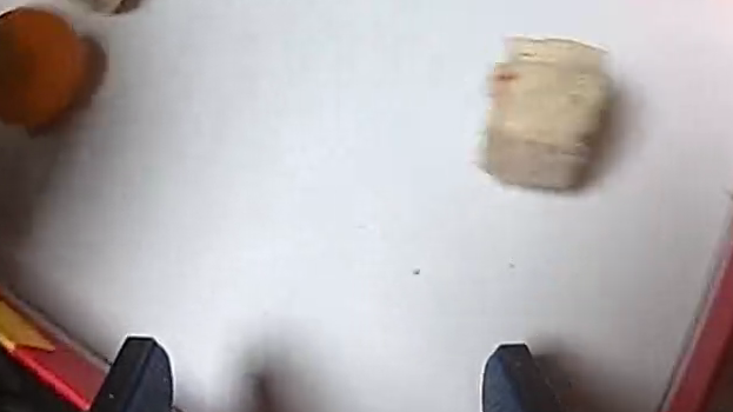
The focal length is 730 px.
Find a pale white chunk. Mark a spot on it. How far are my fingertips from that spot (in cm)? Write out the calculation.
Where the fingertips would meet: at (333, 371), depth ≈ 12.9 cm
Pale white chunk: at (547, 84), depth ≈ 12.1 cm
Forward = object depth − fingertip depth = 12.1 − 12.9 = -0.8 cm
Right of the fingertips ≈ 3.7 cm
Down from the fingertips ≈ -5.1 cm
Straight-line distance = √(forward² + right² + down²) = √((-0.8)² + 3.7² + (-5.1)²) = 6.4 cm
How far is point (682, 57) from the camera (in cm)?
13.9
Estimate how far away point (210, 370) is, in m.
0.146
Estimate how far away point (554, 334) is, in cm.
12.5
